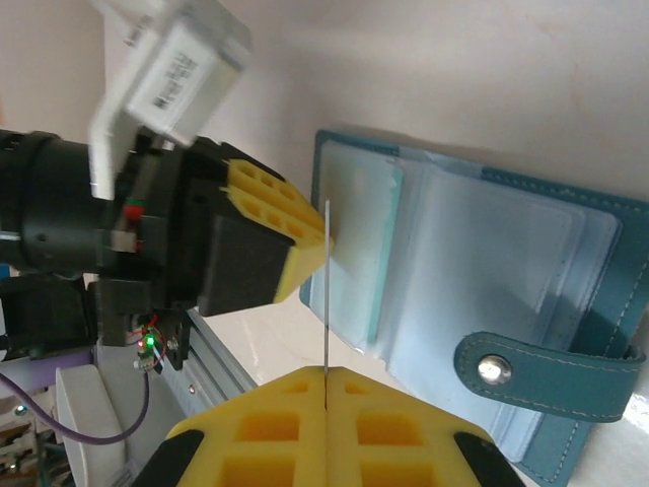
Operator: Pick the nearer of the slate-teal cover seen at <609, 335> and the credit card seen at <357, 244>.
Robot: The slate-teal cover.
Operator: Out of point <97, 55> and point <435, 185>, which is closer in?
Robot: Point <435, 185>.
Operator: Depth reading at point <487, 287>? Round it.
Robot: About 15 centimetres.
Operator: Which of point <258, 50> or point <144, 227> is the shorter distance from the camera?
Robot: Point <144, 227>.
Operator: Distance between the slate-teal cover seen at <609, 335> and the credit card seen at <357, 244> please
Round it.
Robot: About 11 centimetres.
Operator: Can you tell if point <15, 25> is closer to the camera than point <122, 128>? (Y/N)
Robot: N.
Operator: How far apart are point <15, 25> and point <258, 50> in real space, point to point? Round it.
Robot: About 48 centimetres.
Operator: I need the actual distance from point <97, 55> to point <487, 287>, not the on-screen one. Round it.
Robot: About 66 centimetres.
